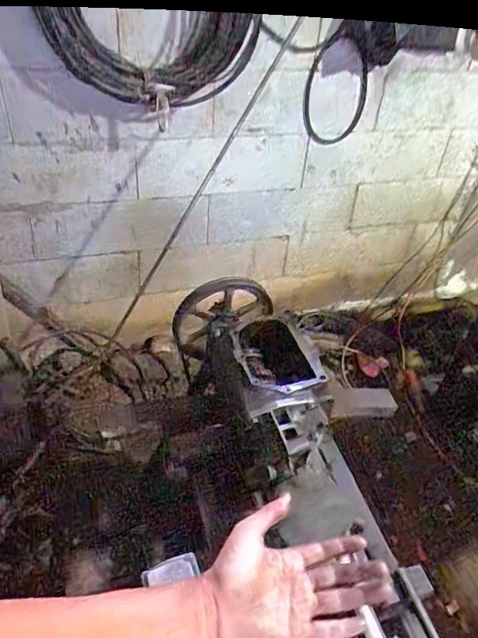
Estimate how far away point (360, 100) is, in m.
1.52
